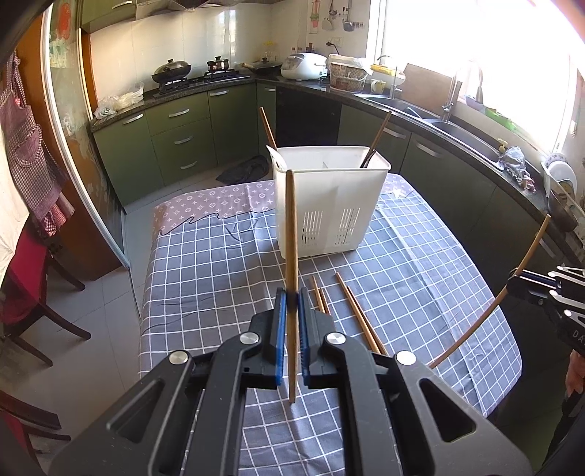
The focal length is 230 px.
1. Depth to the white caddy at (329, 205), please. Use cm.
27.8
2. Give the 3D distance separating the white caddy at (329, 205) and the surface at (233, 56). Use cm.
220.6
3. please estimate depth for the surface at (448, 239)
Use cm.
39.2
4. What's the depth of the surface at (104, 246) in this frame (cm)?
96.8
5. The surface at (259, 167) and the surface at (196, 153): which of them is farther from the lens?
surface at (259, 167)
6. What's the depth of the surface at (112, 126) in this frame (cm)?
99.7
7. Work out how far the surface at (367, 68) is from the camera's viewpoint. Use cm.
92.8
